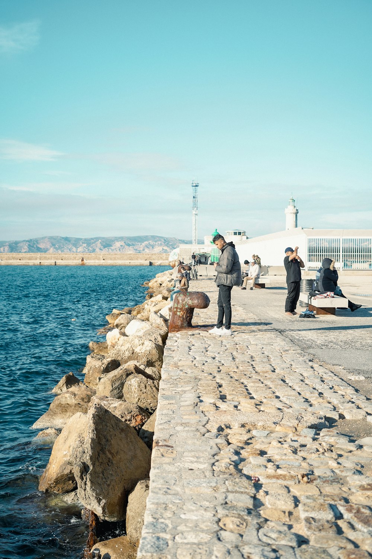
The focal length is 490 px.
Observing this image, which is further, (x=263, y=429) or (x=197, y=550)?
(x=263, y=429)

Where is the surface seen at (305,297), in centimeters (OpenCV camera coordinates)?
(328, 49, 1344)

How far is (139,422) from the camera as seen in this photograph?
252 inches

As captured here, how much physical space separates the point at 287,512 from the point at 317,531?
0.80 feet

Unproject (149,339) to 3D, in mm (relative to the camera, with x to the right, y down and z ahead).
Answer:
(-733, 1207, 9891)

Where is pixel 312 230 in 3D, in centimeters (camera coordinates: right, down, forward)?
(972, -373, 3756)

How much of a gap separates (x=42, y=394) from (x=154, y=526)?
923 centimetres

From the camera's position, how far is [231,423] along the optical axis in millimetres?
4484

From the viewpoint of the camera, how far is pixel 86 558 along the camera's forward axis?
4781mm

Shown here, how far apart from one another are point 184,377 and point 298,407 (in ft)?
5.56

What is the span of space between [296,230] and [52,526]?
36.4 metres

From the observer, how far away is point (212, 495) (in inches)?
124

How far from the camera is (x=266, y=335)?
31.3 feet

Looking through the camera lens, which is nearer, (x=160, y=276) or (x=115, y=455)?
(x=115, y=455)

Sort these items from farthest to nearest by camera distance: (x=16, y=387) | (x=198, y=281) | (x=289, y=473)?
(x=198, y=281) → (x=16, y=387) → (x=289, y=473)

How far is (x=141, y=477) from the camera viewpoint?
501cm

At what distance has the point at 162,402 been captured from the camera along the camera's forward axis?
5164mm

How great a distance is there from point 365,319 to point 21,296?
31.7 metres

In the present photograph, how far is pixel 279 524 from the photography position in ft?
9.35

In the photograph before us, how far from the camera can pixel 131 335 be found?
34.8ft

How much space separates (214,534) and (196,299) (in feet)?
22.4

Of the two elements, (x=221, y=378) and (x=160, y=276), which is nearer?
(x=221, y=378)

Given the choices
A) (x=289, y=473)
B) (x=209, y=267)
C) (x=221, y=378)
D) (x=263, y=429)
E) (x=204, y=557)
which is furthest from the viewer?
(x=209, y=267)
